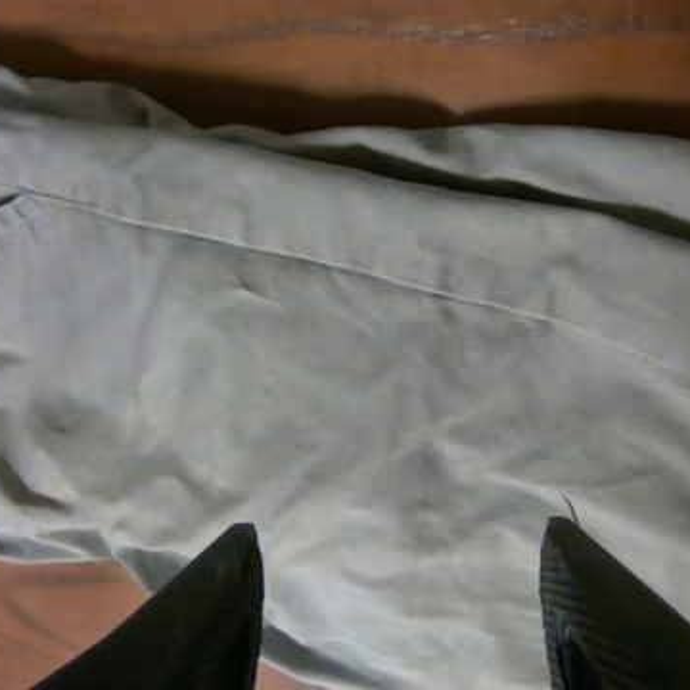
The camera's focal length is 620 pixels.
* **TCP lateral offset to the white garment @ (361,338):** Left: 1.2 cm
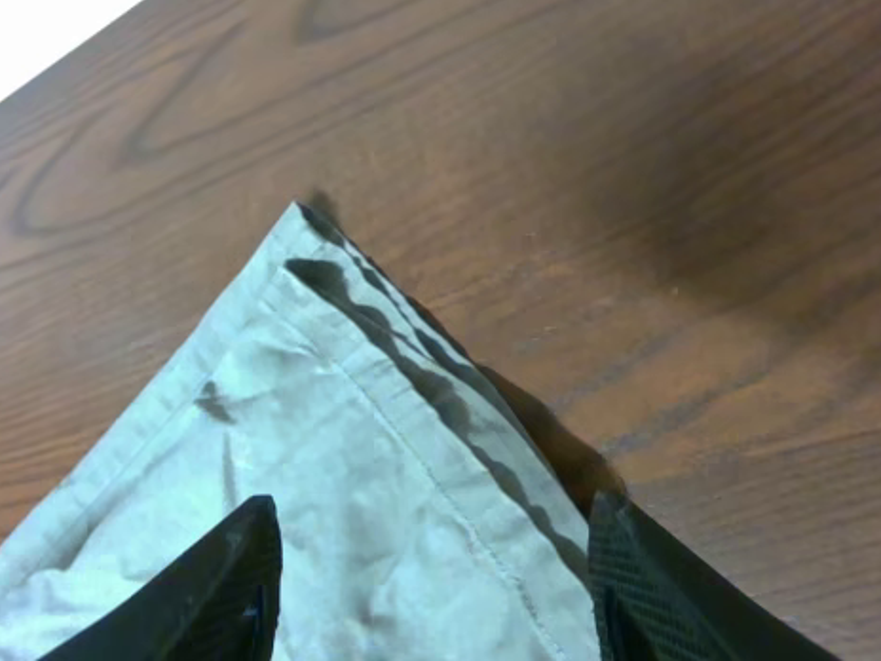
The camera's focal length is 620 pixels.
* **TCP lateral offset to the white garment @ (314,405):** Left: 5.2 cm
